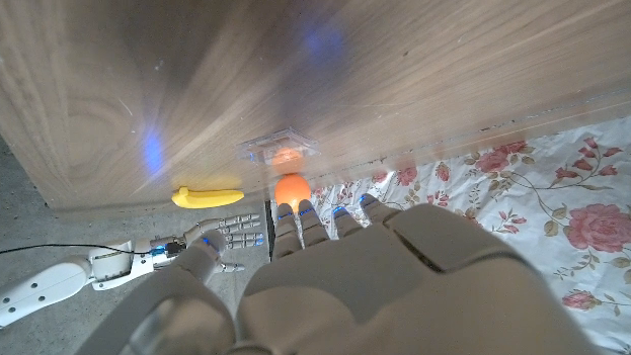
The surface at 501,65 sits 16.2 centimeters from the camera.
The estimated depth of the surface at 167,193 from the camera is 47.7 centimeters.
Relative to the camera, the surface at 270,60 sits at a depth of 11.9 centimeters.
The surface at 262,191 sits 70.8 centimeters from the camera.
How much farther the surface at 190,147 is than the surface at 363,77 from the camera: 7.8 centimeters.
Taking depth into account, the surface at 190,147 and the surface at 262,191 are 48.9 centimeters apart.
